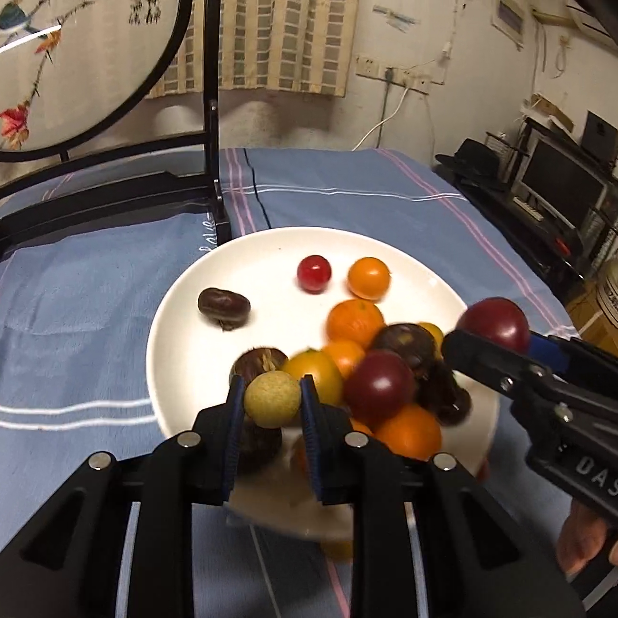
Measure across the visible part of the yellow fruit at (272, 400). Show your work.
True size ~ 2.3 cm
Endpoints: (272, 371), (272, 429)
Apparent size = 429 - 371 = 58 px
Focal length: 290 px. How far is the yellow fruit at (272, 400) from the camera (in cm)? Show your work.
Depth = focal length * true size / apparent size = 290 * 2.3 / 58 = 11.5 cm
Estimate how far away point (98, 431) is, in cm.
16.2
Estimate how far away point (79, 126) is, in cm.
21.1
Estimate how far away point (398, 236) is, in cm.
33.9
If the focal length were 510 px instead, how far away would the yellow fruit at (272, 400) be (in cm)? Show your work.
Depth = focal length * true size / apparent size = 510 * 2.3 / 58 = 20.2 cm
